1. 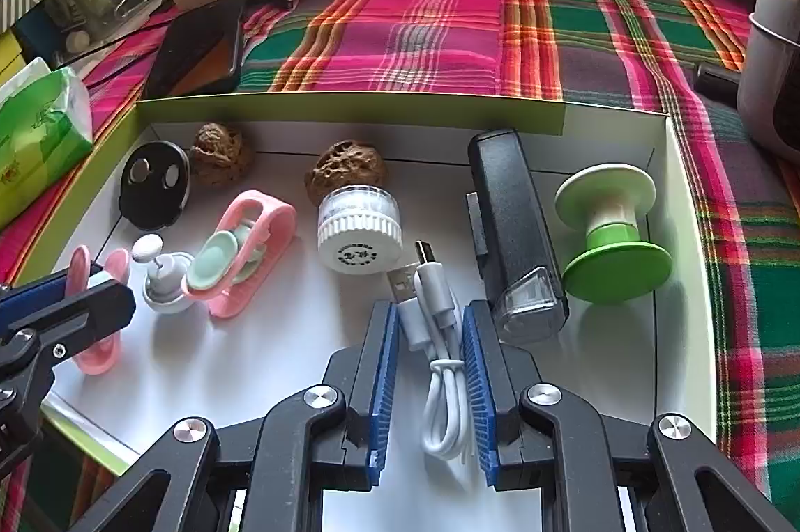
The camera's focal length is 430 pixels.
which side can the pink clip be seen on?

Left.

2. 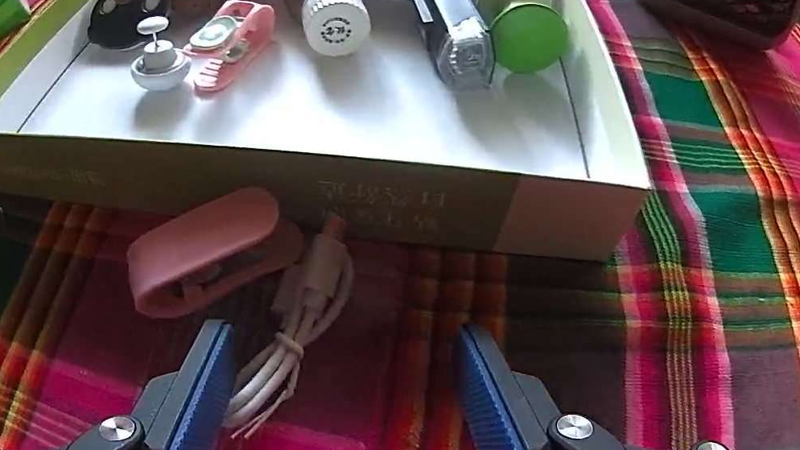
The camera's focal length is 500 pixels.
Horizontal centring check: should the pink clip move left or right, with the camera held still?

Right.

